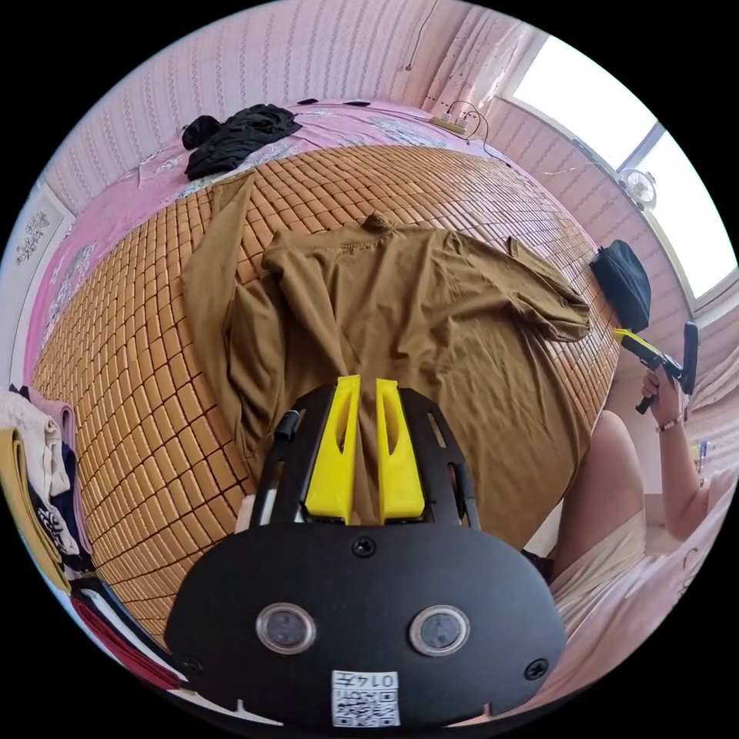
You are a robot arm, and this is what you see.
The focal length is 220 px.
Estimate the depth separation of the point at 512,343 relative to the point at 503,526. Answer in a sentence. The depth gap between the point at 503,526 and the farther point at 512,343 is 6.9 centimeters.
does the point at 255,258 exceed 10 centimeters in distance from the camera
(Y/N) Y
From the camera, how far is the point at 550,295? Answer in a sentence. The camera's distance to the point at 550,295 comes out to 33.4 centimeters.
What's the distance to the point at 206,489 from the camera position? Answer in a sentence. By my estimate, the point at 206,489 is 17.3 centimeters from the camera.
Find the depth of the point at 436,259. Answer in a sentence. Seen from the camera, the point at 436,259 lies at a depth of 29.8 centimeters.
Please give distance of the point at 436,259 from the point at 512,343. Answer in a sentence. Going straight from the point at 436,259 to the point at 512,343 covers 17.2 centimeters.
